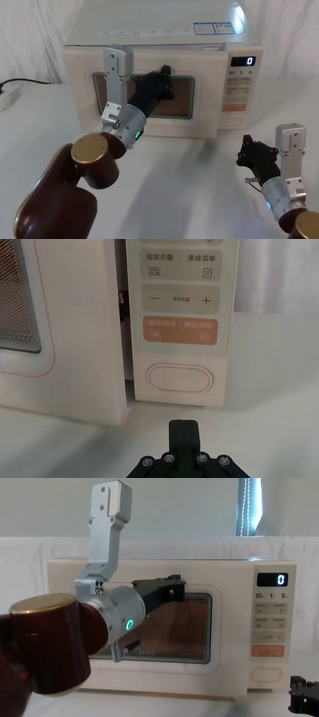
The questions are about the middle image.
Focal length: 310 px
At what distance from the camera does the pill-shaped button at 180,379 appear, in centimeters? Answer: 26.4 centimeters.
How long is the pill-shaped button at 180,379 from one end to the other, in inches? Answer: 2.2 inches.
